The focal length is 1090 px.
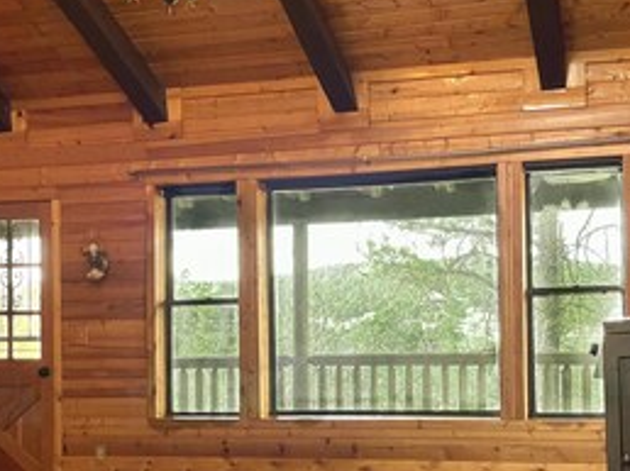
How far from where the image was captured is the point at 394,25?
257 inches

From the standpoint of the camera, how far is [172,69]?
23.4 ft

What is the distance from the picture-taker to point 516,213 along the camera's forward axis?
6.68m

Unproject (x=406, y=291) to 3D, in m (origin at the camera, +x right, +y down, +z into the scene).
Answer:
(0.63, 0.39, 7.50)

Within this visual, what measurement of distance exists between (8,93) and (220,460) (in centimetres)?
291

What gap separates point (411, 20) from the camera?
6.46m

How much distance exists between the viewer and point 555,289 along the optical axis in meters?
6.70

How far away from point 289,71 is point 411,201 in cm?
125

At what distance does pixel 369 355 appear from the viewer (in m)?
7.46

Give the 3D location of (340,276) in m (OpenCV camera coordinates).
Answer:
(0.18, 0.30, 7.66)

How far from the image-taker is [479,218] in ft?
24.0

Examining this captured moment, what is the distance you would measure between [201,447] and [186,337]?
0.77m

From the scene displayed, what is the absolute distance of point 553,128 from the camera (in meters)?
6.61

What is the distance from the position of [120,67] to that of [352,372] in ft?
8.36

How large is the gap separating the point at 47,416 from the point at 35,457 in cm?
31

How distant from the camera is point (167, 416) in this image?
7279 millimetres

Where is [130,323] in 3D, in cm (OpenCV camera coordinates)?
(-124, 60, 730)

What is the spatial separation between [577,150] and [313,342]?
2.26m
